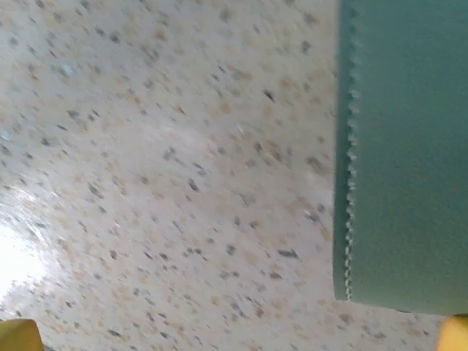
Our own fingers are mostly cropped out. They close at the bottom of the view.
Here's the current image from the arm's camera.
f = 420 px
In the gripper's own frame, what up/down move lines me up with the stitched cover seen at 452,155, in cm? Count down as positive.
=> -4.2
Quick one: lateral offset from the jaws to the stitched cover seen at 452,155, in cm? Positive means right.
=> 4.1
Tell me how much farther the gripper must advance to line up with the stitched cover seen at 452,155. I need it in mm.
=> 6
